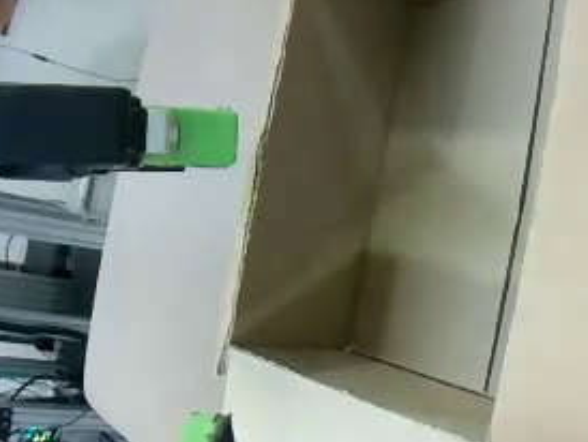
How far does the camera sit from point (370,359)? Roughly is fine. Roughly 50 cm
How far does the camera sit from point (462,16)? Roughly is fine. Roughly 48 cm
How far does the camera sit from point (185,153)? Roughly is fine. Roughly 29 cm
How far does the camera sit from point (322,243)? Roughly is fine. Roughly 50 cm
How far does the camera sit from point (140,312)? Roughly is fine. Roughly 77 cm
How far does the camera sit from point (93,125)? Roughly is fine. Roughly 26 cm
